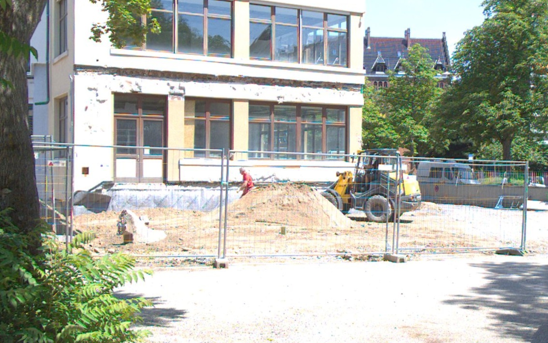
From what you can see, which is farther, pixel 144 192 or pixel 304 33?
pixel 304 33

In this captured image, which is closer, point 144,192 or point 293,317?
point 293,317

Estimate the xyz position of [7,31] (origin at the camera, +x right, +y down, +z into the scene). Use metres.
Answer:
(-2.08, -1.04, 6.36)

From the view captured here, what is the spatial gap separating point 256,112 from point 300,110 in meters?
4.13

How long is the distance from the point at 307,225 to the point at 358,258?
29.1 feet

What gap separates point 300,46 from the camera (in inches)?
1420

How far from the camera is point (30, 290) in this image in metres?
6.01

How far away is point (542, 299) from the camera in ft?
33.5

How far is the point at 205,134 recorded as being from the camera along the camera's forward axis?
38921mm

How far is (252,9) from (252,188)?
10.6 m

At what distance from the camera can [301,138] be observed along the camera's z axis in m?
36.3

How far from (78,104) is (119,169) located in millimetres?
2976

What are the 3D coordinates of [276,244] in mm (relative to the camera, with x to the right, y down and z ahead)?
(74, 1637, 18595)

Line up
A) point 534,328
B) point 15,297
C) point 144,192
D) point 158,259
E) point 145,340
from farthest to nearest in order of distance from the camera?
point 144,192, point 158,259, point 534,328, point 145,340, point 15,297

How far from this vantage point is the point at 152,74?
33167 millimetres

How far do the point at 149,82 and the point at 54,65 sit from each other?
5392 millimetres

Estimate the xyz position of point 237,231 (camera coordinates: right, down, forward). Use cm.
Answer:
(-96, 157, 2147)

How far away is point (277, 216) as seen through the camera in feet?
81.1

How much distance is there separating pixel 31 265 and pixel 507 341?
4405mm

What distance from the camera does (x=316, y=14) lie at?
123 feet

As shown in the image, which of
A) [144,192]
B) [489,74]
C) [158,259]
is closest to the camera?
[158,259]

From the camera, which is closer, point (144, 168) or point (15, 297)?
point (15, 297)

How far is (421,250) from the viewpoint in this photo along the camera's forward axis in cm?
1704
